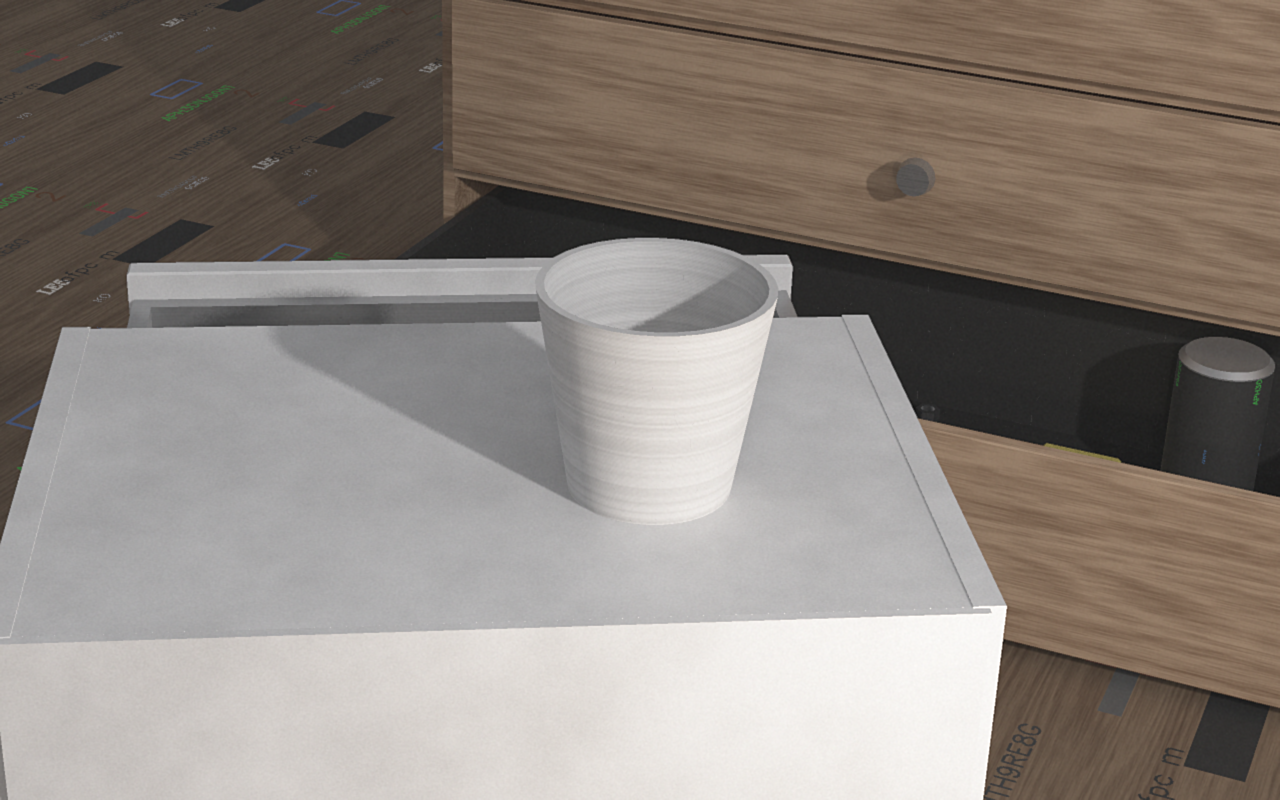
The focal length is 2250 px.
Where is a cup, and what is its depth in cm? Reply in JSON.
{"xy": [653, 388], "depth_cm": 72.1}
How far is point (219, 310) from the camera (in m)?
0.96
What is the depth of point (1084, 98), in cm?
153.4
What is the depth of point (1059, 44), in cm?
152.4
